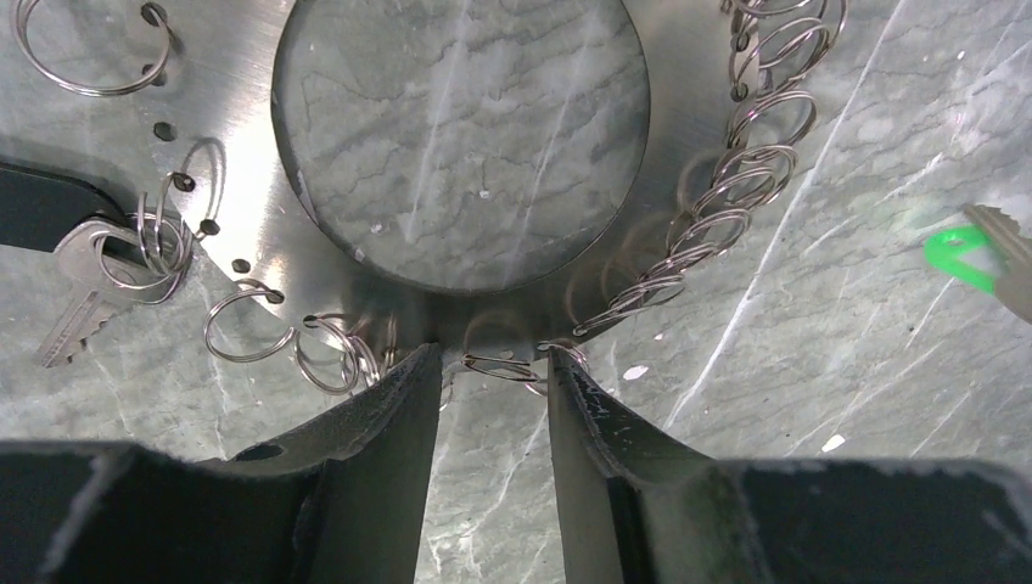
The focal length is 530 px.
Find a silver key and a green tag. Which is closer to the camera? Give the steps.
Silver key: pixel (101, 298), depth ≈ 13.1 cm
Green tag: pixel (962, 240), depth ≈ 16.0 cm
Depths: 13.1 < 16.0
Closer to the camera: silver key
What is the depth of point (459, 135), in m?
0.126
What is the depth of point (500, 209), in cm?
13.7
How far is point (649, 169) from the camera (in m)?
0.138
